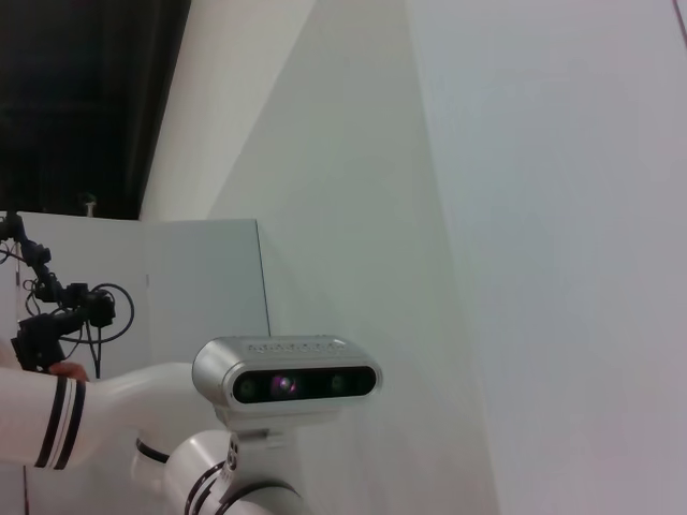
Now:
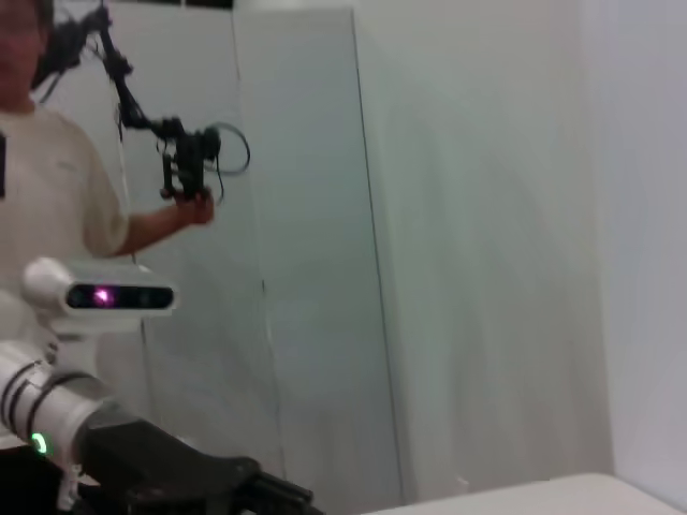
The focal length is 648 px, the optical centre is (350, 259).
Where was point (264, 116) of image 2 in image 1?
[169, 314]
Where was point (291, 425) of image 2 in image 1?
out of view
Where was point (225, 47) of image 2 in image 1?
[134, 251]
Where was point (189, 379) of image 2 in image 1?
out of view
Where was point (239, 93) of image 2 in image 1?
[145, 293]
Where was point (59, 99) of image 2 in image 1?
out of view
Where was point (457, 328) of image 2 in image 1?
out of view
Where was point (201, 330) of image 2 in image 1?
out of view
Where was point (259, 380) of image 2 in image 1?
out of view
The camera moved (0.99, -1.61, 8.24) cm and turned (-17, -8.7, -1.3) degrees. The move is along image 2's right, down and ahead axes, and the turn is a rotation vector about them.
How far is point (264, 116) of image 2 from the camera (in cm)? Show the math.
In image 1: (169, 314)
Lens distortion: small
Corrected for the turn = (169, 314) rotated by (17, 8.7, 1.3) degrees = (271, 117)
Shift in x = 271 - 264 = 7 px, too small to triangulate
Estimated depth ≈ 167.7 cm
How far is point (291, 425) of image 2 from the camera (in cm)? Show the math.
In image 1: out of view, so can't triangulate
Estimated depth ≈ 173.5 cm
